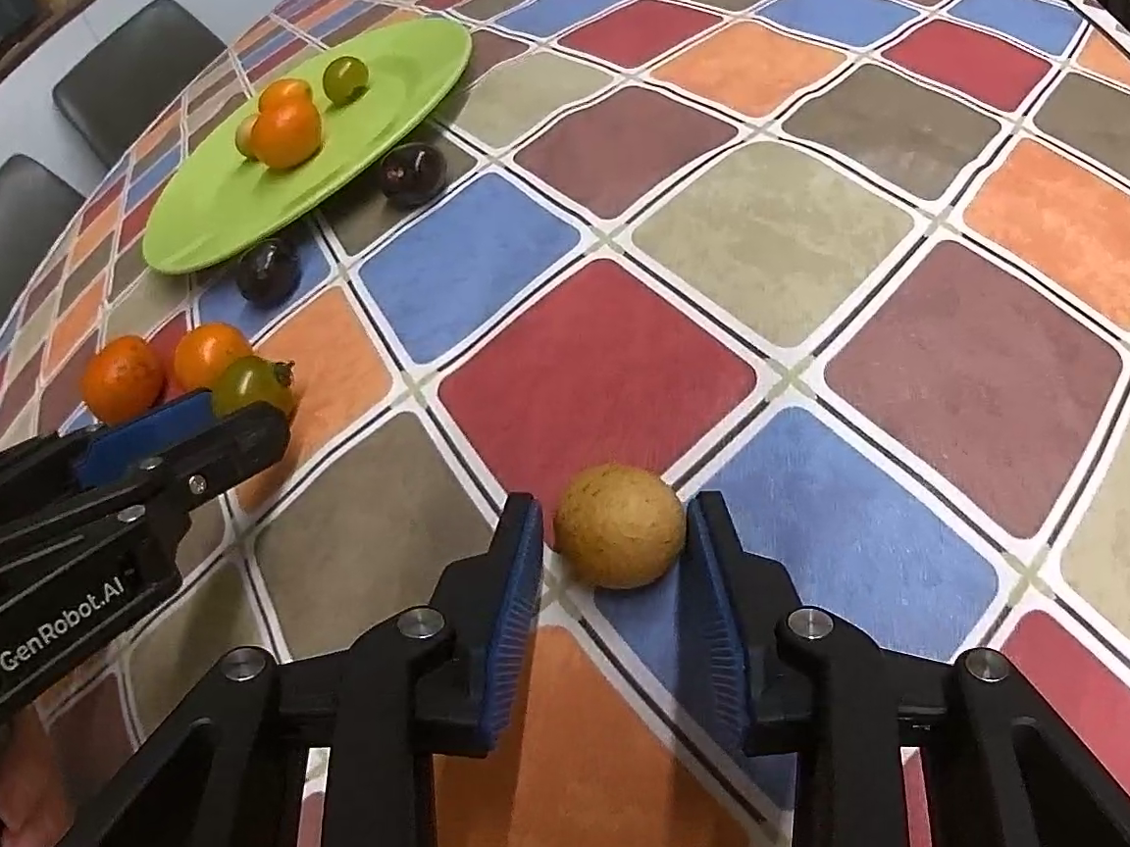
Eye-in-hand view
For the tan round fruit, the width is 0.026 m.
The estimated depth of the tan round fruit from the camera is 0.110 m.
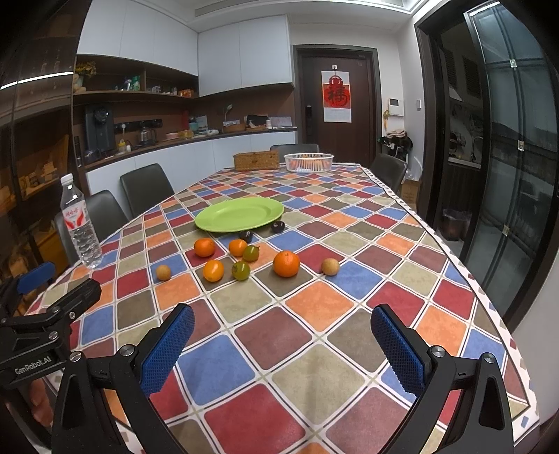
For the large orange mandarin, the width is 0.039 m.
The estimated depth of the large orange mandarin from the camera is 0.298 m.
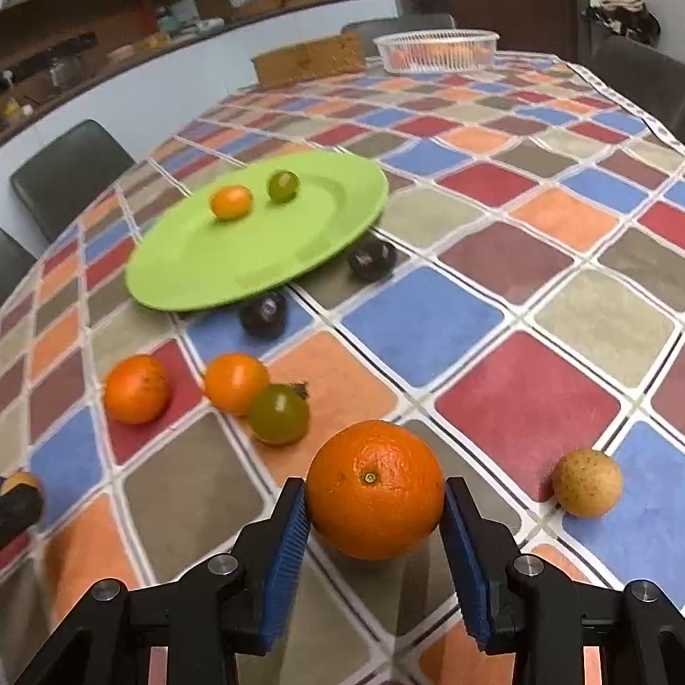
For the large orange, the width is 0.038 m.
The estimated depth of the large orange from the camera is 0.100 m.
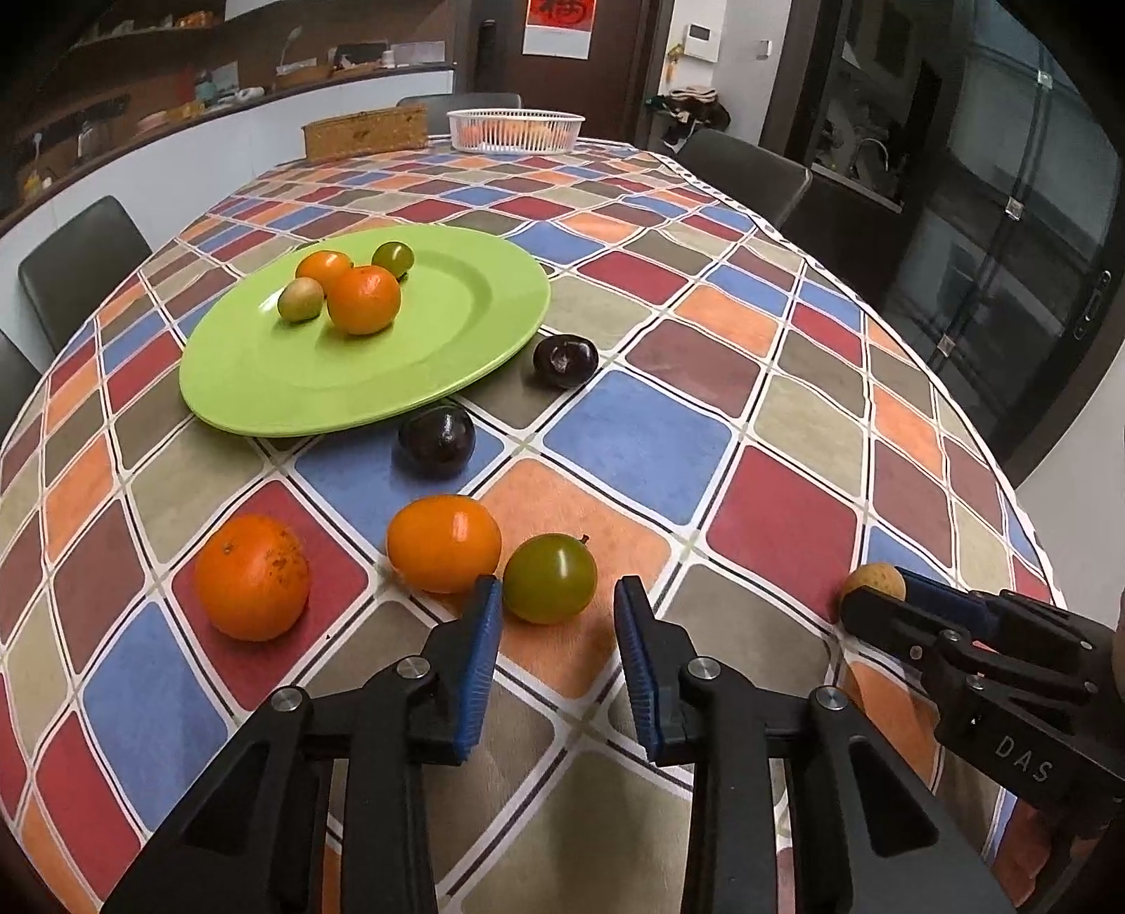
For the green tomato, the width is 0.027 m.
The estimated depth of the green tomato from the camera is 0.114 m.
